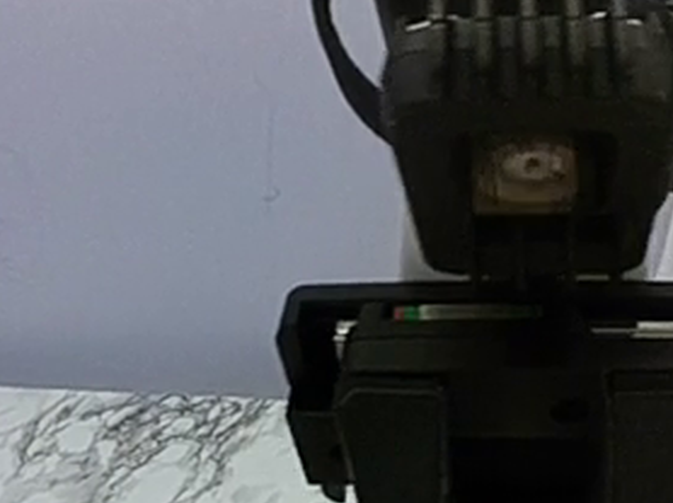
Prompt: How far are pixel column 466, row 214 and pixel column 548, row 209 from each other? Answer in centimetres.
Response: about 1.1 centimeters

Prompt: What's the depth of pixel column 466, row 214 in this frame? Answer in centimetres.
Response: about 11.2 centimeters

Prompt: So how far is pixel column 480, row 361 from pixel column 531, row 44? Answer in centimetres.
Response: about 7.4 centimeters

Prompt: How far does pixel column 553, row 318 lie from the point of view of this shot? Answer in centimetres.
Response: about 15.4 centimeters

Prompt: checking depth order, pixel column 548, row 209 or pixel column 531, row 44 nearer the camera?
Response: pixel column 531, row 44

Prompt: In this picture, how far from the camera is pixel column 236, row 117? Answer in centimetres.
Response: about 70.8 centimeters

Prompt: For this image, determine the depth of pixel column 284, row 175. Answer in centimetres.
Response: about 71.8 centimeters

